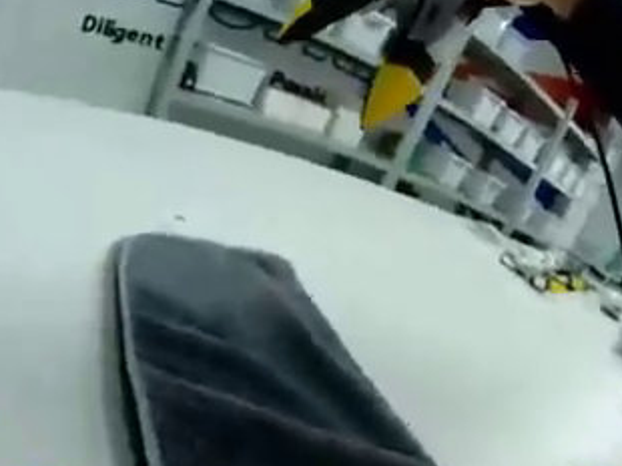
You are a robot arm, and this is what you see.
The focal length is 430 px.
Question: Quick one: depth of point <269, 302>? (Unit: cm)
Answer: approx. 34.3 cm

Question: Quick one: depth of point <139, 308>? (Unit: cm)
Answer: approx. 26.9 cm

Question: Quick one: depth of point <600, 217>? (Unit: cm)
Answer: approx. 450.3 cm

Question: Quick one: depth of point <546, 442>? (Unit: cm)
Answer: approx. 36.7 cm

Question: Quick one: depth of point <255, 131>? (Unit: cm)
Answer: approx. 277.0 cm

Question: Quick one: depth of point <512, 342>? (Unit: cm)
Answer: approx. 59.1 cm

